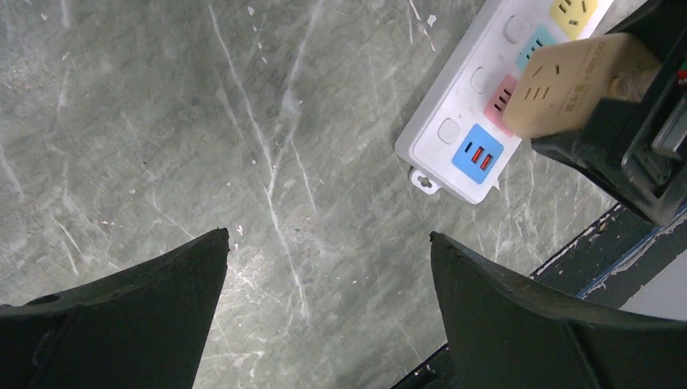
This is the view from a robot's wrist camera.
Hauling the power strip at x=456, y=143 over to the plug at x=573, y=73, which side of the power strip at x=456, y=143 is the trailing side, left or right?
left
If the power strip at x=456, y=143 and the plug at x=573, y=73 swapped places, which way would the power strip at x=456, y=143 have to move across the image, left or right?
right
